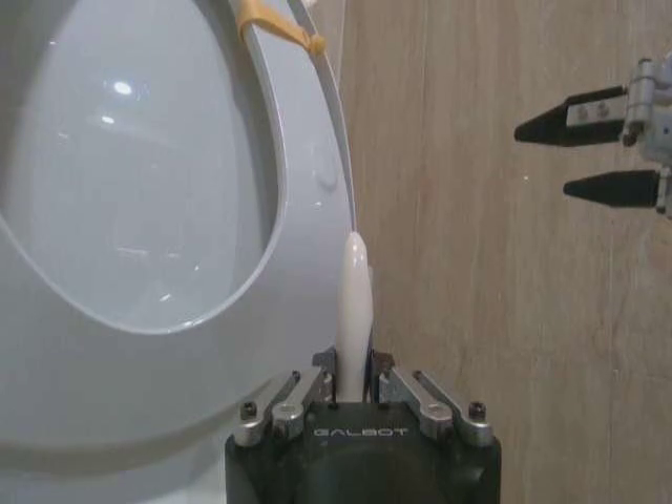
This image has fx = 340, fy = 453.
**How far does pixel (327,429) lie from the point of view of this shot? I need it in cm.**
It's roughly 11.2 centimeters from the lens.

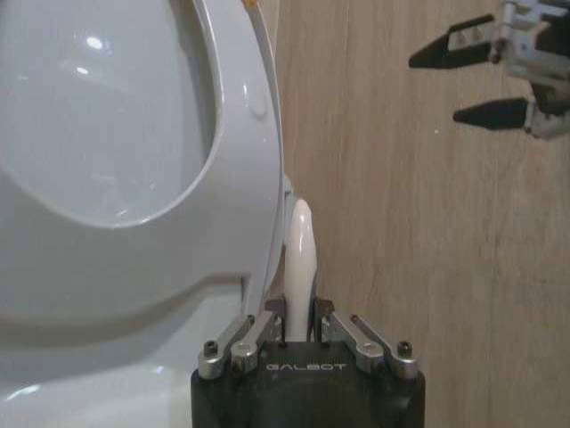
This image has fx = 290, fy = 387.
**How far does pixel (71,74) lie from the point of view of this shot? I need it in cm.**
It's roughly 28.4 centimeters from the lens.

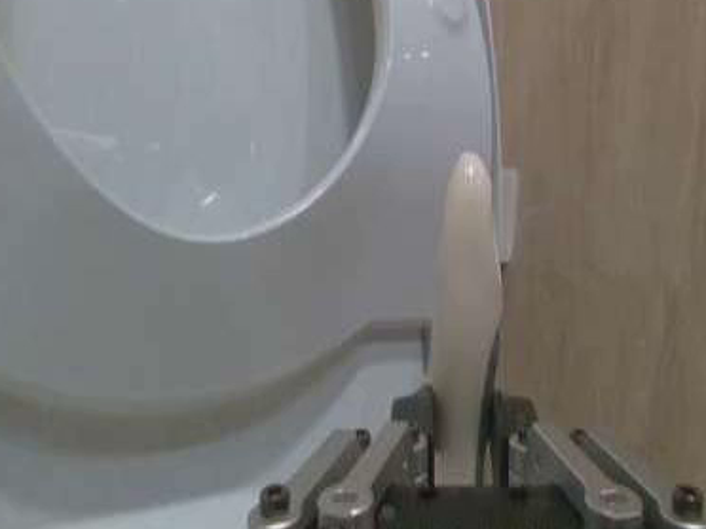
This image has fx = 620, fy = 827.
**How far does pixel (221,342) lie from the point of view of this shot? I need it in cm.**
It's roughly 29.9 centimeters from the lens.

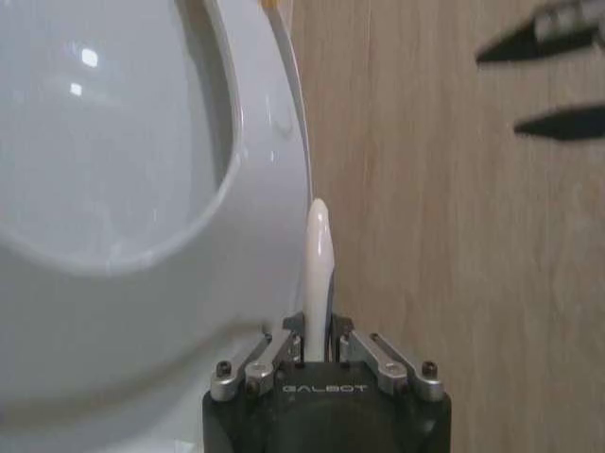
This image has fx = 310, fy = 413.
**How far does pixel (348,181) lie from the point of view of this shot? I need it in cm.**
It's roughly 67.4 centimeters from the lens.

